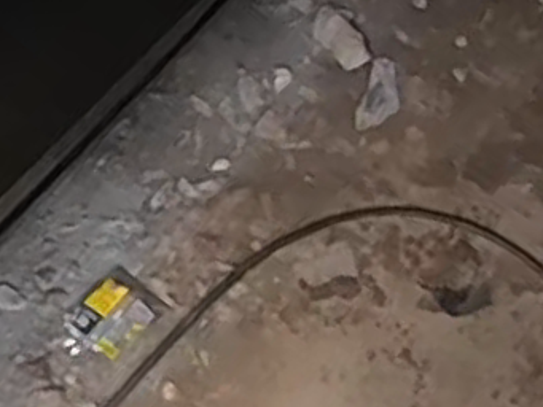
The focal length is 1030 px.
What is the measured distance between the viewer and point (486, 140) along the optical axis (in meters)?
1.77

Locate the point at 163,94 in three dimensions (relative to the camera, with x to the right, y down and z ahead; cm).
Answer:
(-18.7, -19.0, 180.9)

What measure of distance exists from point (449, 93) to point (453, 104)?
0.02 metres

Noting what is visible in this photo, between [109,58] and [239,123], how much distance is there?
0.25m

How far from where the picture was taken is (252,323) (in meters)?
1.61

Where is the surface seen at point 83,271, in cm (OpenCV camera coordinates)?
(-29.5, 10.7, 166.1)

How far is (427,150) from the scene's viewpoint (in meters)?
1.77

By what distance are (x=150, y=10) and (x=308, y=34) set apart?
285 millimetres

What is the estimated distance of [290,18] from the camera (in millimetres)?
1899

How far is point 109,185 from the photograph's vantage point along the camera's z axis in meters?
1.73

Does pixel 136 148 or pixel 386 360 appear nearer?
pixel 386 360

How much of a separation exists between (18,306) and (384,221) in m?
0.59

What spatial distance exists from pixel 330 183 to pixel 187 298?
310 mm

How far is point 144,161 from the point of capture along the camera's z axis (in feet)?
5.75

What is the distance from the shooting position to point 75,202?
1.71m

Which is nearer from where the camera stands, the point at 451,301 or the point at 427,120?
the point at 451,301

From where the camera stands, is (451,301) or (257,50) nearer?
(451,301)

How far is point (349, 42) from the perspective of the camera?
73.53 inches

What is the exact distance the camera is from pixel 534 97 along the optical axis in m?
1.82

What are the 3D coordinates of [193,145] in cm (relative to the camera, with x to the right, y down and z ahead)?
(-13.1, -9.9, 176.2)

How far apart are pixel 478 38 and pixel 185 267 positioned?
0.68 m
